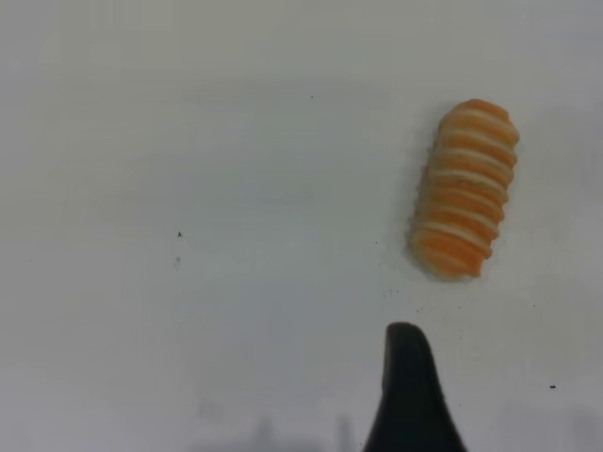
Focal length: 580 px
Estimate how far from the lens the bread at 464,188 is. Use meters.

Somewhere near 0.420 meters.

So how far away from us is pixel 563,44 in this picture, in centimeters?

I'd estimate 51.6 centimeters.

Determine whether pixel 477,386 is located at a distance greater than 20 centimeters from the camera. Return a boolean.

true

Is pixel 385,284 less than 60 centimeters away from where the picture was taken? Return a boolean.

true

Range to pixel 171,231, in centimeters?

The depth is 45.0 centimeters.

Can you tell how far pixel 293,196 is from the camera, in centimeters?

I'd say 46.2 centimeters.

